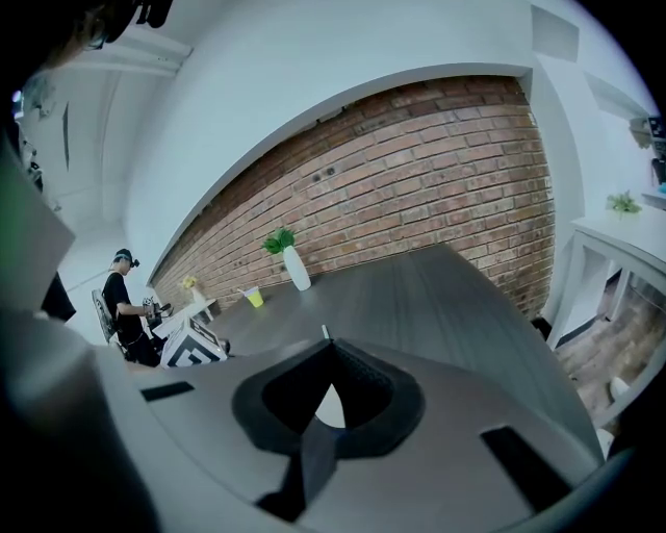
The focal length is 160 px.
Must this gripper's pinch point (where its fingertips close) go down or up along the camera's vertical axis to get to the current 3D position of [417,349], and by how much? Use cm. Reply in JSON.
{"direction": "down", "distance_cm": 10.0}

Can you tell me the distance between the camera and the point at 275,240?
65.6 centimetres

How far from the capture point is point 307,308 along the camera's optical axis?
20.93 inches

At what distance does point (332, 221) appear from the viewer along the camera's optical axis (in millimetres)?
722

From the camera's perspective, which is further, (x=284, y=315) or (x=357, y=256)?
(x=357, y=256)

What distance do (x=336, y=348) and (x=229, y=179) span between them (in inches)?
39.19

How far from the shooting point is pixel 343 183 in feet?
2.116

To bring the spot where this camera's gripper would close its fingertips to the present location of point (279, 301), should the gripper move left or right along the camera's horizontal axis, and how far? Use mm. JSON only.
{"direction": "left", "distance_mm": 239}

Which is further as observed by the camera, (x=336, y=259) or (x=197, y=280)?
(x=197, y=280)

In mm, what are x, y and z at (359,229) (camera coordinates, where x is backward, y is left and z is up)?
(-698, -118, 149)

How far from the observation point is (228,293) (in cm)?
118.8

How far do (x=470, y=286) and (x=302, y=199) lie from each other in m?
0.735

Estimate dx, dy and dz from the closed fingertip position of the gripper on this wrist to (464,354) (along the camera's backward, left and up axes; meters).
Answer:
(-0.077, -0.214, -0.092)

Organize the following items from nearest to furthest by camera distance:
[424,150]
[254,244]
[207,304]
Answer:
[424,150]
[254,244]
[207,304]

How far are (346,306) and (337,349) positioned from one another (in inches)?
14.55

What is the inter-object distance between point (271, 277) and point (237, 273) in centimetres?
32.0

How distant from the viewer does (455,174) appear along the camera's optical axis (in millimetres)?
495

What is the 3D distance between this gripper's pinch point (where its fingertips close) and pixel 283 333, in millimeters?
394

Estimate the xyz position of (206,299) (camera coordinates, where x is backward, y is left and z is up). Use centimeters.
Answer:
(-136.7, 133.3, -38.9)

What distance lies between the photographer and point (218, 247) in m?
1.030

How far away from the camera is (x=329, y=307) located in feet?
1.599

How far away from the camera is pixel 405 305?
358mm

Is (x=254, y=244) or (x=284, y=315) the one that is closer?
(x=284, y=315)

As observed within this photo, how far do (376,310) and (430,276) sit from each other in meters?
0.199

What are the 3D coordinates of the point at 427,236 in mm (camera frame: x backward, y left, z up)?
(-619, -407, 111)

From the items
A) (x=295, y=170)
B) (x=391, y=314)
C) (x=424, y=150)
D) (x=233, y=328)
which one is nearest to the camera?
(x=391, y=314)

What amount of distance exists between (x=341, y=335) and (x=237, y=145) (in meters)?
0.883
